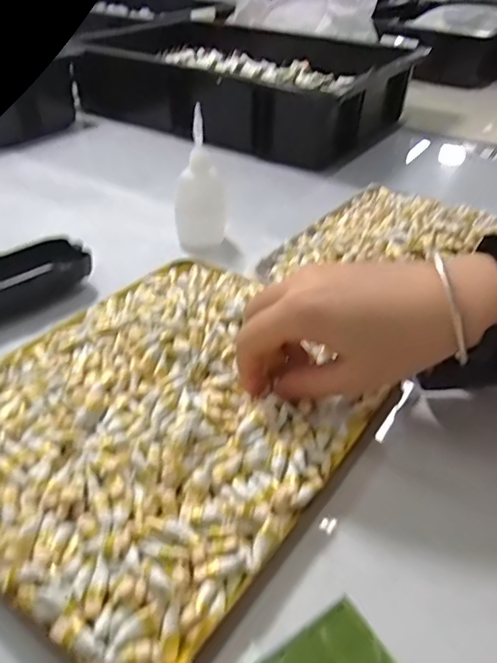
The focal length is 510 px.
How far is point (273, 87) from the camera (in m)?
0.678
